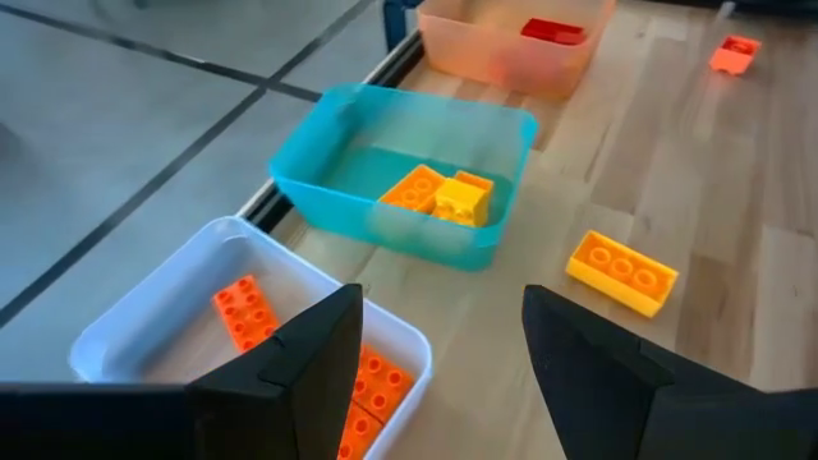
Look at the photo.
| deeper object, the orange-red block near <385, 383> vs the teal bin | The teal bin. |
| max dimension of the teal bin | 20 cm. |
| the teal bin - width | 14 cm. |
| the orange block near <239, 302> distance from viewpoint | 30 cm. |
